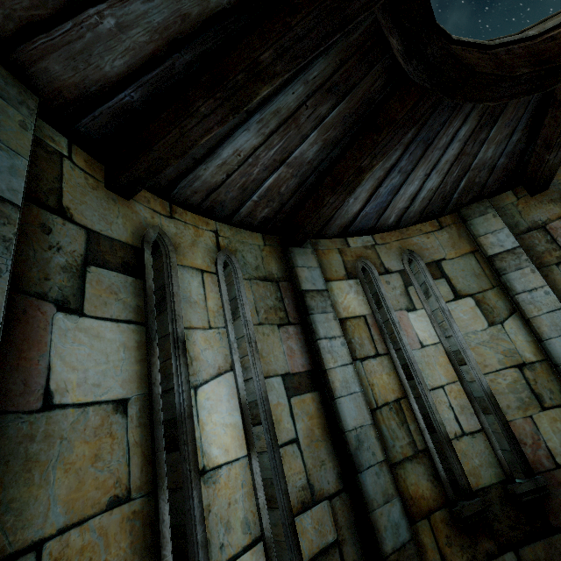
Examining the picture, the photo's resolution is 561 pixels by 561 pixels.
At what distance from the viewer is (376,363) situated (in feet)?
13.3

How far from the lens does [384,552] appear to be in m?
2.81

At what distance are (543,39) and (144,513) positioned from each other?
5.11 metres

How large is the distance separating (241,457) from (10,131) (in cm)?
294

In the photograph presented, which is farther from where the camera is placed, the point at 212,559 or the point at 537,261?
the point at 537,261

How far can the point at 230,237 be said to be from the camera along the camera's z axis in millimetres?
3809

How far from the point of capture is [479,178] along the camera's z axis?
4.38m

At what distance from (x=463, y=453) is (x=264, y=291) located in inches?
134

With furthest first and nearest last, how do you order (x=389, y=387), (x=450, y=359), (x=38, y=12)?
(x=450, y=359), (x=389, y=387), (x=38, y=12)

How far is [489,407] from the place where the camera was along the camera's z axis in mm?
4004

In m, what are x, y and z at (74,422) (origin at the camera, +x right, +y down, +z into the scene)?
(-1.19, 0.82, 1.62)

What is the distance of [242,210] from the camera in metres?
3.70

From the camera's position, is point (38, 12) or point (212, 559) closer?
point (38, 12)

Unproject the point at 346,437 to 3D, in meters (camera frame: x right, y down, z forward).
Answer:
(0.76, 1.81, 3.23)

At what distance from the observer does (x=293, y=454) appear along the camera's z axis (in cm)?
289

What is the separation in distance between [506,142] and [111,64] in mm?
4596

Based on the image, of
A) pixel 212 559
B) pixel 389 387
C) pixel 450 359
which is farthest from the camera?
pixel 450 359

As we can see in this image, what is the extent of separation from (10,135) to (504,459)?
5984 millimetres

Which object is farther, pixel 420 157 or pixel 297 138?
pixel 420 157

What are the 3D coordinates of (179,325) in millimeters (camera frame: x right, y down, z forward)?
(-931, 415, 2578)

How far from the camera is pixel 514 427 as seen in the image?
3.88 m

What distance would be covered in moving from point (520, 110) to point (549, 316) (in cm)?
293

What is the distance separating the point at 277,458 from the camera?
2.71m
